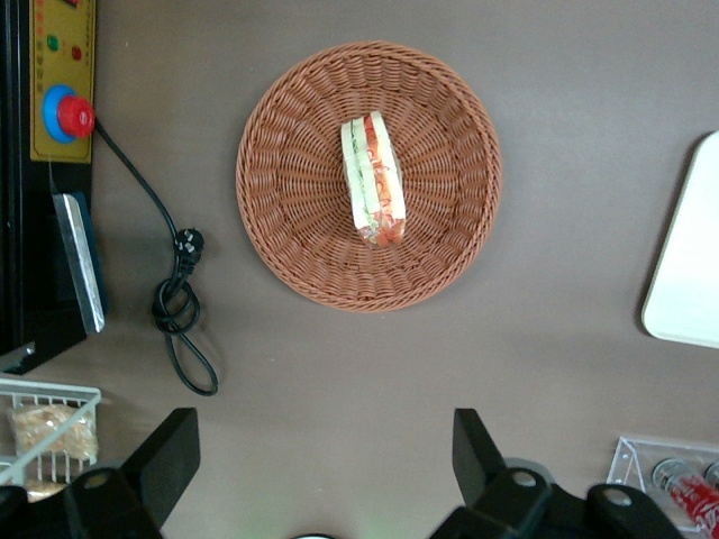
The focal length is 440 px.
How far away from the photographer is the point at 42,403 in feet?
1.923

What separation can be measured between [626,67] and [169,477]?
0.604 metres

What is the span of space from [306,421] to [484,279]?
31.3 cm

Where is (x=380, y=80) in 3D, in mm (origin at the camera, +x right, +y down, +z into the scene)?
(20, -219, 488)

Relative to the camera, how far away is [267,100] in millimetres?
463

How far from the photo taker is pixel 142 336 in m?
0.582

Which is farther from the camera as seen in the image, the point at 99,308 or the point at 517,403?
the point at 517,403

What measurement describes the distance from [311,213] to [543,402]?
0.406 meters

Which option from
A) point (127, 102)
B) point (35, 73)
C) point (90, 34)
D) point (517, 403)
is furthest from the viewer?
point (517, 403)

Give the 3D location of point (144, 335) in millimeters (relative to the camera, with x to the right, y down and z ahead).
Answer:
(-292, 80, 582)

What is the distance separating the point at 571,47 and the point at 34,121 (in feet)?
1.884

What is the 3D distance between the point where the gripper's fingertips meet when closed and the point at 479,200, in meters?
0.388

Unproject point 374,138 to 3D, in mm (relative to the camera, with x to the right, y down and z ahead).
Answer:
(13, -145, 461)

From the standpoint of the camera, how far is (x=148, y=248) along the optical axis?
555 mm

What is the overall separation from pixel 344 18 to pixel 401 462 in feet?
1.905

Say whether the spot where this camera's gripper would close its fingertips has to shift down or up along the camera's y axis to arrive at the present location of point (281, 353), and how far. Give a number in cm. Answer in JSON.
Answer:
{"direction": "down", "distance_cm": 5.2}

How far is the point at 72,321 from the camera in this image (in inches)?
20.66

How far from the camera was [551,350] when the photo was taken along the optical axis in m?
0.583

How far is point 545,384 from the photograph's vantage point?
59.4 cm

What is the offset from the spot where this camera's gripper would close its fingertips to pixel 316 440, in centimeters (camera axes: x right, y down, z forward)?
(-5.3, 18.2, 45.2)

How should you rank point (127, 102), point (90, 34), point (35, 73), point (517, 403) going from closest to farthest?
point (35, 73) → point (90, 34) → point (127, 102) → point (517, 403)

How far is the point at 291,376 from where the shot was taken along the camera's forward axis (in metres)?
0.594

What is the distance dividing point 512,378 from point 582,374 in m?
0.095

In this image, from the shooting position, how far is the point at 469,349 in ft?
1.914

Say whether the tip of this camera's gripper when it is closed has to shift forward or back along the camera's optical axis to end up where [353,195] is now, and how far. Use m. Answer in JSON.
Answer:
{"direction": "forward", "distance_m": 0.267}

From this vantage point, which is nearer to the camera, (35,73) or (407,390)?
(35,73)

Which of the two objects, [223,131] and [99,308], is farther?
[223,131]
